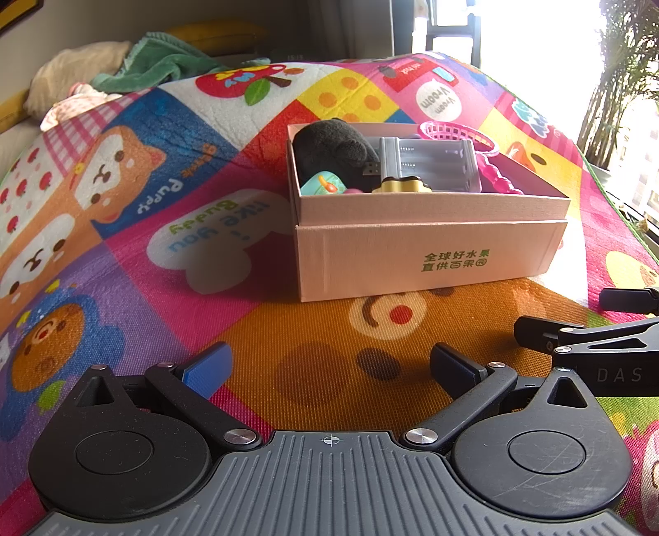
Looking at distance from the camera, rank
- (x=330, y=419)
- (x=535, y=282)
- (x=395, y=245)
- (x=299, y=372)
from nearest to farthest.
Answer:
1. (x=330, y=419)
2. (x=299, y=372)
3. (x=395, y=245)
4. (x=535, y=282)

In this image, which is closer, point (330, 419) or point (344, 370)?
point (330, 419)

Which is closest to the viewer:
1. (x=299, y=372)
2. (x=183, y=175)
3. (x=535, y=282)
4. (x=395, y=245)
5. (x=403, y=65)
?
(x=299, y=372)

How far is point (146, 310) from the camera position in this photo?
18.1 cm

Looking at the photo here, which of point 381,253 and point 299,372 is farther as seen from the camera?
point 381,253

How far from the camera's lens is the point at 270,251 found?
23.6 cm

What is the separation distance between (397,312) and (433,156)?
0.130m

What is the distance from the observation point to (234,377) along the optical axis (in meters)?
0.148

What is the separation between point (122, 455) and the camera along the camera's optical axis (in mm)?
45

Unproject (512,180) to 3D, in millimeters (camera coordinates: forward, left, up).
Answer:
(230, -159, 81)

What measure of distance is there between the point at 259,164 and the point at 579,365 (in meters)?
0.355

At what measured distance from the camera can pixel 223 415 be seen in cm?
6.9

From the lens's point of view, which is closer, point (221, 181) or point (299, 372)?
point (299, 372)

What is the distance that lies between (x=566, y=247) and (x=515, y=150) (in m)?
0.241

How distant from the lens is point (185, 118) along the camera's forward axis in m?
0.332

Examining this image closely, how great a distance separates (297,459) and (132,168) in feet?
1.348

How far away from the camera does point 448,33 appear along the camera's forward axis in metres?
2.109

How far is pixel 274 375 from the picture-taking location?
150mm

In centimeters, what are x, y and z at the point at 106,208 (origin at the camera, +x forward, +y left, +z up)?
(30.6, 28.3, 8.1)

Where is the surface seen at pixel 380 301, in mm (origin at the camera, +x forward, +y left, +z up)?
(191, -30, -18)

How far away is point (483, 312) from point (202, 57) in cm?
92.6

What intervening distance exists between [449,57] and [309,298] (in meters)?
0.590

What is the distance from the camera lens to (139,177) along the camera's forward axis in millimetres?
325
